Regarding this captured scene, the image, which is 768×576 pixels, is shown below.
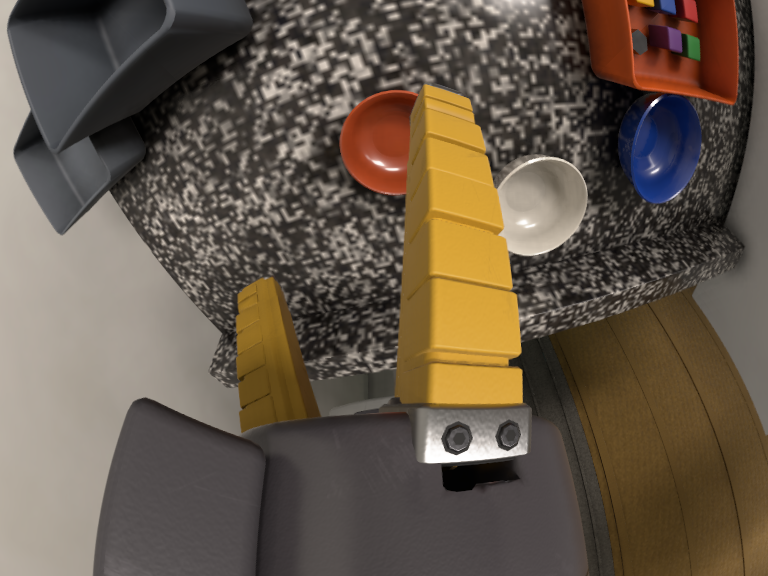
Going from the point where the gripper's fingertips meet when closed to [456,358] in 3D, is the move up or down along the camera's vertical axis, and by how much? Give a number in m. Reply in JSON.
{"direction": "down", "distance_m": 0.028}

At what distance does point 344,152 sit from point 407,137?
0.047 meters

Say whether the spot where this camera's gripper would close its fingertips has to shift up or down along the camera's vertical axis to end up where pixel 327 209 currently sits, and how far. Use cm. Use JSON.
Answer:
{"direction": "up", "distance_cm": 4.6}

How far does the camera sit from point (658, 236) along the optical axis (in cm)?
23.9

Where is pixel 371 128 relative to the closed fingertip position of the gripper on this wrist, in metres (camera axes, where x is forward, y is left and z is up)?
(0.036, 0.010, 0.089)

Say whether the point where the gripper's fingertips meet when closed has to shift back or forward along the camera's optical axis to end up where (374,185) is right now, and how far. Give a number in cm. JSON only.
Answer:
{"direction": "forward", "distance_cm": 4.5}

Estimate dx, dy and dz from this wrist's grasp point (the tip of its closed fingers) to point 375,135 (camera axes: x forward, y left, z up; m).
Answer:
(0.040, 0.007, 0.086)

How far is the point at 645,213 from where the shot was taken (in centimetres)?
22.0

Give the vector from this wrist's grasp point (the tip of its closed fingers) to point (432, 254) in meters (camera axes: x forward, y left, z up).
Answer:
(-0.091, -0.007, -0.012)

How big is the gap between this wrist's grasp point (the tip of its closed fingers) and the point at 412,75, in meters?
0.124

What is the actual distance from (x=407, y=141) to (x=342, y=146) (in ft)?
0.158

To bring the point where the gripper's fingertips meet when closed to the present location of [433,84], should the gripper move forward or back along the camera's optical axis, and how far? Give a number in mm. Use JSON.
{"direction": "back", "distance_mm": 62}

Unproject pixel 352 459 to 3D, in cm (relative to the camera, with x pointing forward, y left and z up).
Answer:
(3.5, 0.4, -2.3)

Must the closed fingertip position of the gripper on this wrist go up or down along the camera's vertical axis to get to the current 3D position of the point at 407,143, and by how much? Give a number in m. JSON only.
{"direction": "up", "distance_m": 0.082}

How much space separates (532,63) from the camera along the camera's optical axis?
0.469 feet

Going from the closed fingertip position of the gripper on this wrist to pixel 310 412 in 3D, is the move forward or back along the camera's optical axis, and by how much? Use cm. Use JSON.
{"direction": "back", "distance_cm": 5.4}

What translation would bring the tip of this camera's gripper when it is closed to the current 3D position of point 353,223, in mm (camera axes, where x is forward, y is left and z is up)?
(97, 27, 36)

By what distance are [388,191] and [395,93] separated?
0.065 metres

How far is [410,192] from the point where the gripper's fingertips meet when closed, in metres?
0.071

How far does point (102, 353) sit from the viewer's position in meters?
0.362
